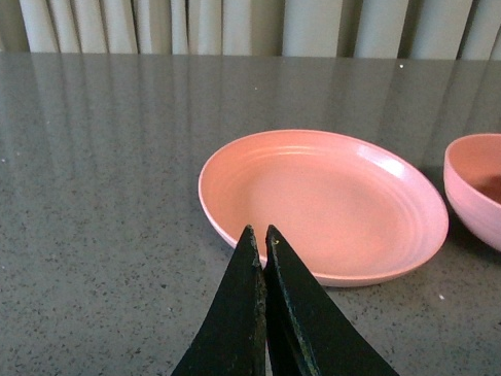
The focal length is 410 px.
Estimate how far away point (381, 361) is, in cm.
6.1
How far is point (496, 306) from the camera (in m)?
0.268
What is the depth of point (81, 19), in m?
0.683
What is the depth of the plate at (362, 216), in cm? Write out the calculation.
Physical span ≈ 18.8 cm
Opposite edges: (206, 163), (439, 247)
Span in pixels = √((439 − 206)² + (247 − 163)²) = 248 px
Depth = focal length × physical span / span in pixels = 410 × 18.8 / 248 = 31.1 cm
